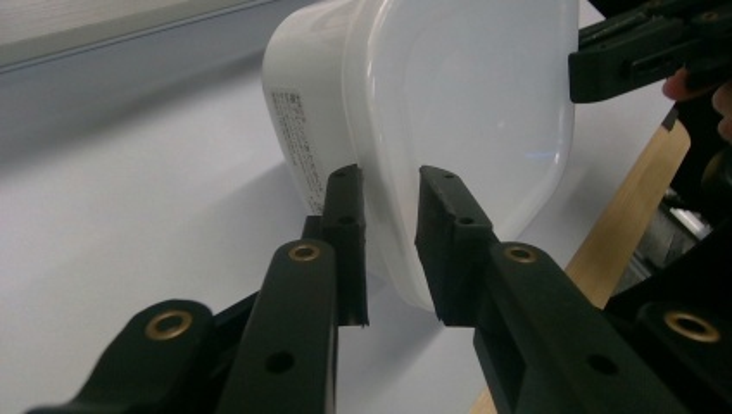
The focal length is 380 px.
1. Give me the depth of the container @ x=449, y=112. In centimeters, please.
approximately 13.3cm
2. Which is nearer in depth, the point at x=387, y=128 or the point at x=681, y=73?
the point at x=387, y=128
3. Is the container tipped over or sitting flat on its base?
tipped over
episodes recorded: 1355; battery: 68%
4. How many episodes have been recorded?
1355 episodes
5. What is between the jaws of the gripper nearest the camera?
the edge of a white plastic container
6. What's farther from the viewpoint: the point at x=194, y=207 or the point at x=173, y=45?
the point at x=173, y=45
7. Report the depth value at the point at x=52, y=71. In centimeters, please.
approximately 16.4cm
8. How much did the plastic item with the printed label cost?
The photo doesn't show its price, so I can't tell.
